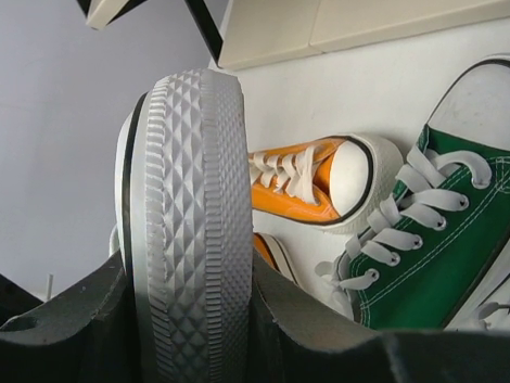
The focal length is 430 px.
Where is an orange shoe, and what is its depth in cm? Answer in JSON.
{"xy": [326, 182], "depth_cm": 36.3}
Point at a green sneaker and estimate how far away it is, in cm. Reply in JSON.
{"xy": [454, 229], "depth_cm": 25.5}
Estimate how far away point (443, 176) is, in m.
0.261
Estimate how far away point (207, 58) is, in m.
0.822
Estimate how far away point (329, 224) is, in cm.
37.4
